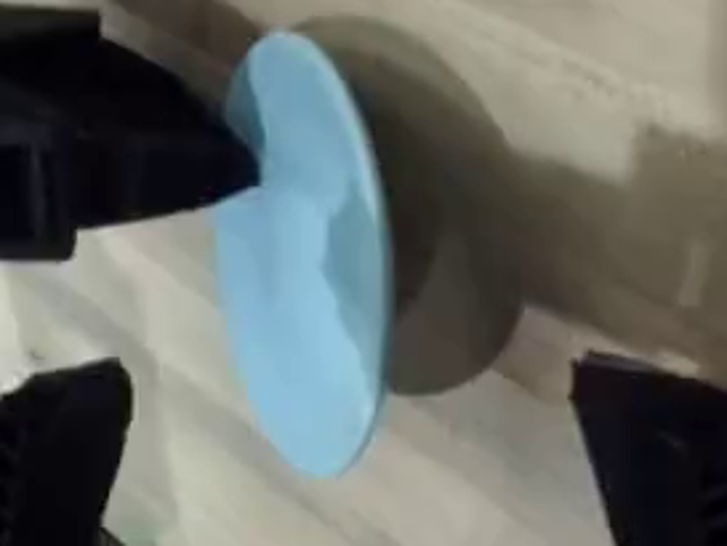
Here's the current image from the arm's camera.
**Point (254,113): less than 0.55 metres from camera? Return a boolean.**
True

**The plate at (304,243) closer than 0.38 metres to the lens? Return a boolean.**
True

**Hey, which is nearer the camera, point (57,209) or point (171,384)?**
point (57,209)

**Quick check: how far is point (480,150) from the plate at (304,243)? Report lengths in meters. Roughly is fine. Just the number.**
0.05

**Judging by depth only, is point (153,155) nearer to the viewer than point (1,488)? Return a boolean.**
False

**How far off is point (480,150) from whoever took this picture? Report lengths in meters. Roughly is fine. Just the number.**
0.24

